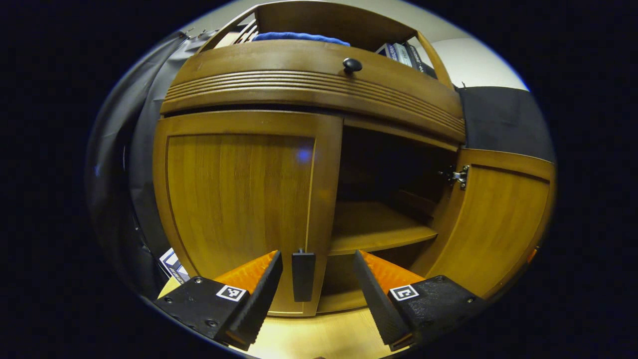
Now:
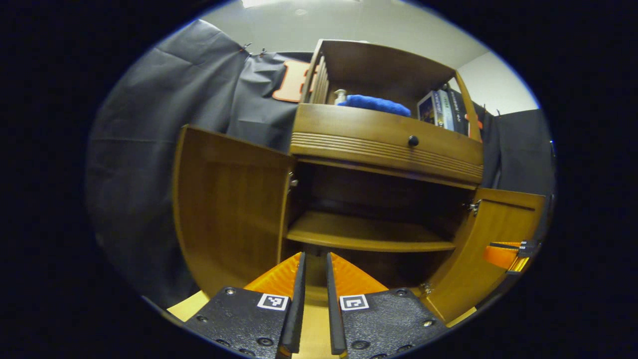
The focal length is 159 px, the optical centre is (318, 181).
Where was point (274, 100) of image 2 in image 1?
hidden
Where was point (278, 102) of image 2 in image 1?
hidden
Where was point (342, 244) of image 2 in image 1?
hidden
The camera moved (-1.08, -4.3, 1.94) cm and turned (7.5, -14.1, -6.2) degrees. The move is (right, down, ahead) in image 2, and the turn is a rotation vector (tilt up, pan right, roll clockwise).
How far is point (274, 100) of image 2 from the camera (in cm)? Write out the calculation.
Match in image 1: hidden, so can't triangulate
Depth ≈ 65.6 cm
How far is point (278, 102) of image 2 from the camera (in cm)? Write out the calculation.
Match in image 1: hidden, so can't triangulate
Depth ≈ 65.6 cm
